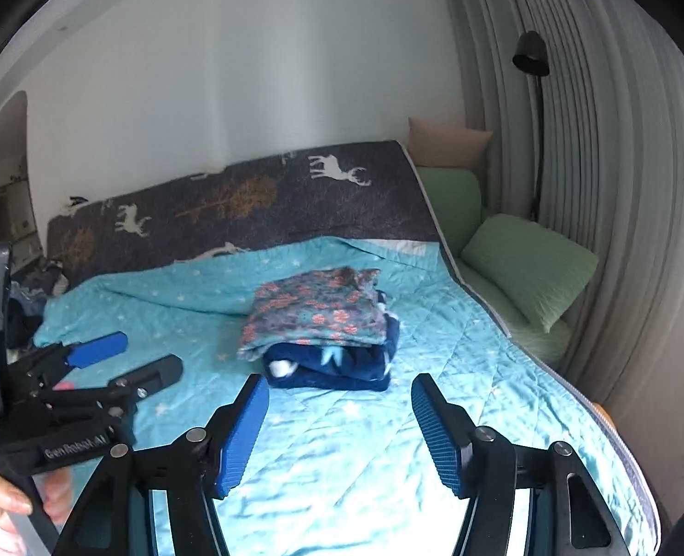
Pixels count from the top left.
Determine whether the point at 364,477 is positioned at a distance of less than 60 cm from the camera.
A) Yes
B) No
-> A
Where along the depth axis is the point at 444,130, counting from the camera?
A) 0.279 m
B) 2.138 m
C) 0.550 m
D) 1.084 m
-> D
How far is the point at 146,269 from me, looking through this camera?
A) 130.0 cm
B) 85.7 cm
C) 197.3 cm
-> B
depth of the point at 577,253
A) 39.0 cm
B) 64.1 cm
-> B
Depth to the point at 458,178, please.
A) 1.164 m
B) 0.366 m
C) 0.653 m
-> A
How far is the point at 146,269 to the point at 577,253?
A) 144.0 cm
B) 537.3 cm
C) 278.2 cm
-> A
